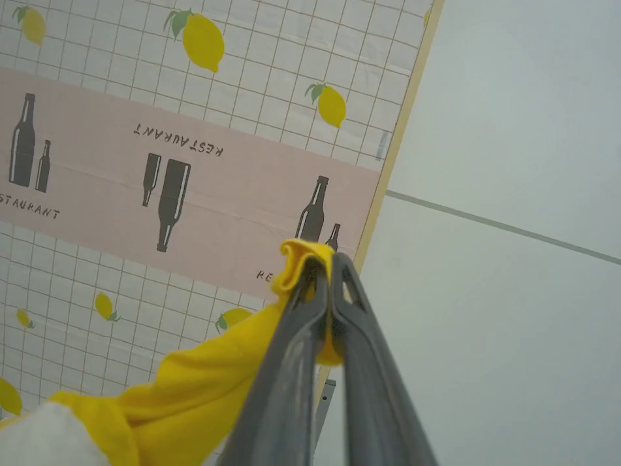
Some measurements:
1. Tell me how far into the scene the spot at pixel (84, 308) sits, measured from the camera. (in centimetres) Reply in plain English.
As far as I can tell, the spot at pixel (84, 308) is 67.3 centimeters from the camera.
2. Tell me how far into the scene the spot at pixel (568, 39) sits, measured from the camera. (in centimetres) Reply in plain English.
As far as I can tell, the spot at pixel (568, 39) is 70.1 centimeters from the camera.
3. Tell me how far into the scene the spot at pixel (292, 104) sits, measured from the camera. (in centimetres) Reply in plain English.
As far as I can tell, the spot at pixel (292, 104) is 58.5 centimeters from the camera.
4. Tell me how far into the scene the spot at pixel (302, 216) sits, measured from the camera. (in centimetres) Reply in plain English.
As far as I can tell, the spot at pixel (302, 216) is 61.5 centimeters from the camera.
